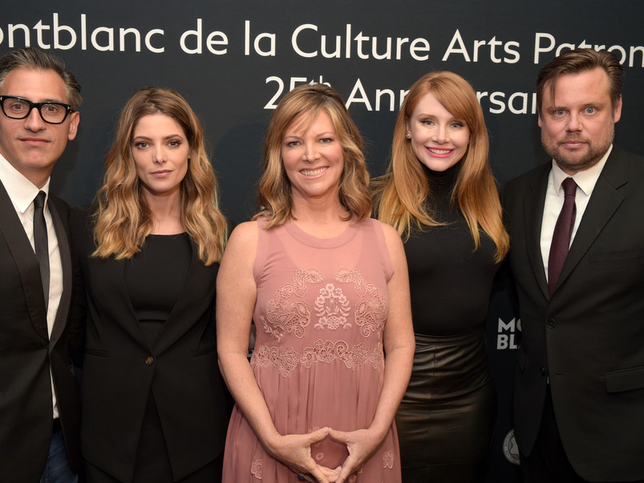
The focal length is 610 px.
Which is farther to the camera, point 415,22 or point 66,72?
point 415,22

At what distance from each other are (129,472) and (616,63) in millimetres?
2456

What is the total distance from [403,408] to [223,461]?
740mm

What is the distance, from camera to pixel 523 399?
2580 millimetres

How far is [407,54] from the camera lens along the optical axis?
3052 millimetres

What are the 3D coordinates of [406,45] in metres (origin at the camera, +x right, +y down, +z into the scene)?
(0.41, -0.97, 3.05)

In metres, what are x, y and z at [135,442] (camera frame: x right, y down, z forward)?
(-0.68, 0.73, 2.20)

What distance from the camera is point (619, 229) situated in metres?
2.34

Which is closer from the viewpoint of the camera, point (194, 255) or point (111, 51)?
point (194, 255)

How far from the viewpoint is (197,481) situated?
7.59 feet

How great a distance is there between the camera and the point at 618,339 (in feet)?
7.78

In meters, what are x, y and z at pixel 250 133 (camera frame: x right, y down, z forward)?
(-0.35, -0.53, 3.00)

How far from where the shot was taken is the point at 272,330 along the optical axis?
6.86 ft

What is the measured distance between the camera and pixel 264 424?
202 centimetres

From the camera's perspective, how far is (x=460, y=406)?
249 centimetres

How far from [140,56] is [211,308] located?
1306mm

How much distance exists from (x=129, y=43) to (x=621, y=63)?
97.8 inches

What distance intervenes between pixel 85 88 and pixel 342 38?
124cm

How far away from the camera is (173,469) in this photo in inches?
88.2

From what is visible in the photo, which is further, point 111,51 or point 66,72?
point 111,51

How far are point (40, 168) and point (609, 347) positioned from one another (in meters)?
2.20
